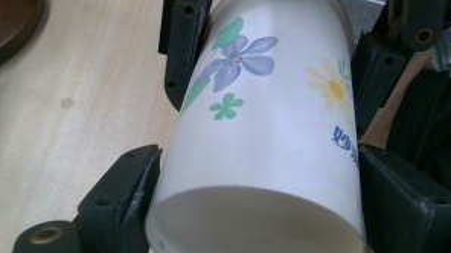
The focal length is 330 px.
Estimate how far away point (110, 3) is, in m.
0.198
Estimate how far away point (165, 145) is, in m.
0.171
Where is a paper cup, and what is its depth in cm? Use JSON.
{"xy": [253, 223], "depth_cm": 6.5}
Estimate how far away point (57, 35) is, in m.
0.182
